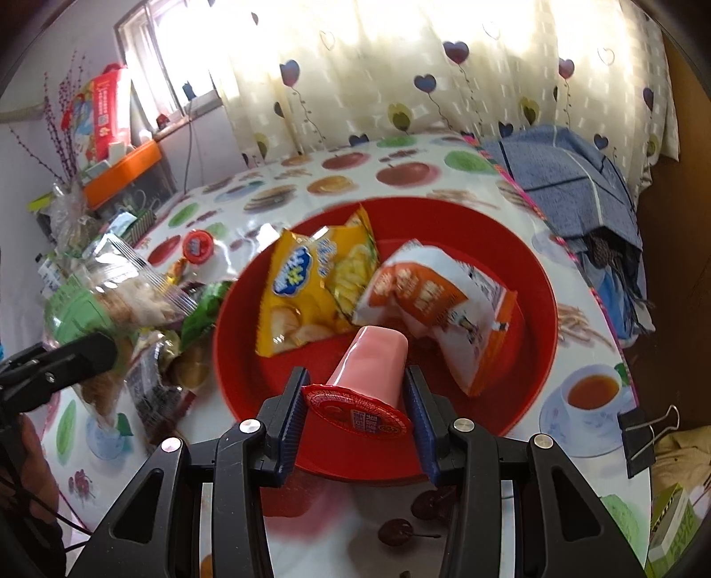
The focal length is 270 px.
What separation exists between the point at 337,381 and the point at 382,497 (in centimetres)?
8.8

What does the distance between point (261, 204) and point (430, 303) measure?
1.240 ft

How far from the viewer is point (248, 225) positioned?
1.229 ft

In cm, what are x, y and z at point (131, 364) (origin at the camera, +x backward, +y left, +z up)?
(-20.4, 22.7, -6.3)

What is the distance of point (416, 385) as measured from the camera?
0.103 metres

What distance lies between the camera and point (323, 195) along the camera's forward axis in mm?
384

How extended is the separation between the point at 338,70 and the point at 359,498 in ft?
2.211

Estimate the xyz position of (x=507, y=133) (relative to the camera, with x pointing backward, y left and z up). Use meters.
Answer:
(-0.496, -0.371, 0.412)

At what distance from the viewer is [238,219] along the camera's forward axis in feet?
1.311

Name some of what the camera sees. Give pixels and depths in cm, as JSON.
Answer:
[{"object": "pink jelly cup", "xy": [369, 369], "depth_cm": 10.7}, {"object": "orange-and-white packet", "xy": [440, 298], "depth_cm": 13.7}, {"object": "table", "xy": [445, 173], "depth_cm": 35.5}, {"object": "yellow chip bag", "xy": [307, 289], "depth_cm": 17.5}, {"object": "red bowl", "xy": [525, 284], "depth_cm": 16.6}]

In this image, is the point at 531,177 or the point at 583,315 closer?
the point at 583,315

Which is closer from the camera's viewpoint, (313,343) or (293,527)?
(293,527)

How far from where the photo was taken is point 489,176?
331 millimetres

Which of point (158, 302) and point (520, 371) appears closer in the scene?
point (158, 302)

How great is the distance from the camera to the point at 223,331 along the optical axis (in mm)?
169

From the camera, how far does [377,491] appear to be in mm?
131

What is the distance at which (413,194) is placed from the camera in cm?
33.3

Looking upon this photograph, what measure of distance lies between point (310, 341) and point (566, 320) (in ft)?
0.665
